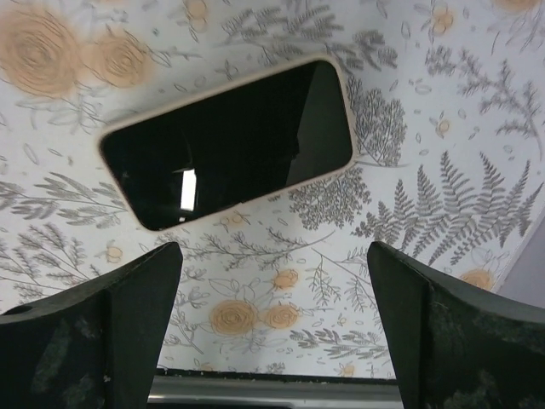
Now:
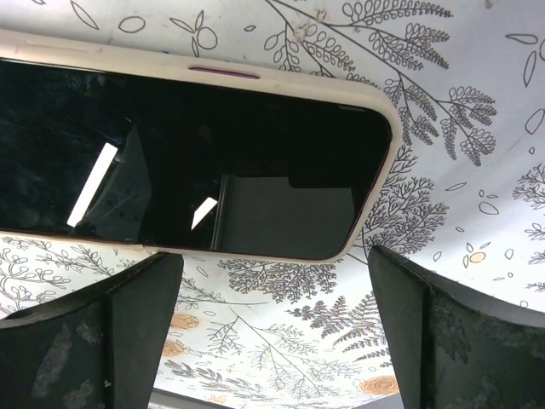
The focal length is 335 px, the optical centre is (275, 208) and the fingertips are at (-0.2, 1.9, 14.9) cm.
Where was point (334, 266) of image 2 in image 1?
[360, 177]
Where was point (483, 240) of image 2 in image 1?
[437, 112]
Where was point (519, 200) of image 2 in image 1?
[435, 76]
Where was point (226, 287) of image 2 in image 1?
[302, 229]
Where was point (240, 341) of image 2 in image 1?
[334, 282]
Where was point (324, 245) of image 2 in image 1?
[341, 154]
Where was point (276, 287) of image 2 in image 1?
[333, 213]
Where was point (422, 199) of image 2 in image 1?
[381, 102]
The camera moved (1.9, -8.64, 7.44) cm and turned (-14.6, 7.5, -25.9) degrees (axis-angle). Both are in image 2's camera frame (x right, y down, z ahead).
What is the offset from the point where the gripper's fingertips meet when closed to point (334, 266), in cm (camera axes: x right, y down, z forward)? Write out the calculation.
Same point in image 1: (360, 177)
Lens distortion: small
Corrected for the turn = (360, 177) rotated by (14.6, -7.5, 25.9) degrees = (343, 124)
Parallax in y = 124 - 266 = -142 px
Pixels from centre = 124 - 208 = -84 px
Depth = (focal length · move down - pixels from centre · move ahead) / parallax = (335 · (-8.64) - (-84) · 7.44) / (-142) = (-2894.4 - (-624.96)) / (-142) = -2269.44 / (-142) = 16.0 cm
Right of the camera = (x - centre x) · depth / focal length = (334 - 275) · 16.0 / 335 = 2.8 cm
Down from the camera = (y - centre y) · depth / focal length = (266 - 208) · 16.0 / 335 = 2.8 cm
Offset = (right, down, depth) - fingertips = (2.8, 2.8, 16.0) - (-0.2, 1.9, 14.9) = (3.0, 0.9, 1.1) cm
If I closed now, would that point be between the fingertips? maybe
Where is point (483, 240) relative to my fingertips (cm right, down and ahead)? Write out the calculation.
Same point in image 1: (437, 112)
Lens distortion: small
Corrected for the turn = (437, 112) rotated by (14.6, -7.5, 25.9) degrees = (442, 99)
Parallax in y = 99 - 240 = -141 px
Pixels from centre = 99 - 208 = -109 px
Depth = (focal length · move down - pixels from centre · move ahead) / parallax = (335 · (-8.64) - (-109) · 7.44) / (-141) = (-2894.4 - (-810.96)) / (-141) = -2083.44 / (-141) = 14.8 cm
Right of the camera = (x - centre x) · depth / focal length = (483 - 275) · 14.8 / 335 = 9.2 cm
Down from the camera = (y - centre y) · depth / focal length = (240 - 208) · 14.8 / 335 = 1.4 cm
Offset = (right, down, depth) - fingertips = (9.2, 1.4, 14.8) - (-0.2, 1.9, 14.9) = (9.4, -0.5, -0.1) cm
If I closed now, would that point be between the fingertips? no
